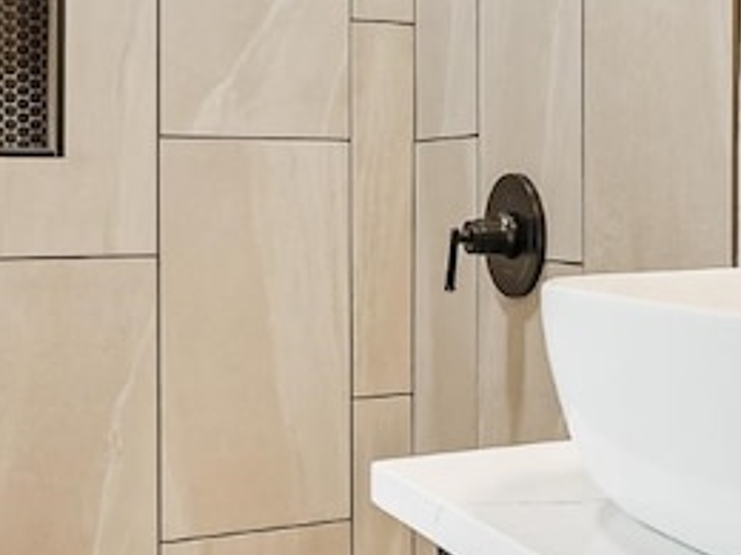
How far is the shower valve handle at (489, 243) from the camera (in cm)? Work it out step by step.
Edges: (509, 173), (509, 301)
Physical span ≈ 18.0 cm
Span in pixels = 301 - 173 = 128 px
Focal length ≈ 1310 px
Depth = focal length · physical span / span in pixels = 1310 · 18.0 / 128 = 184.2 cm
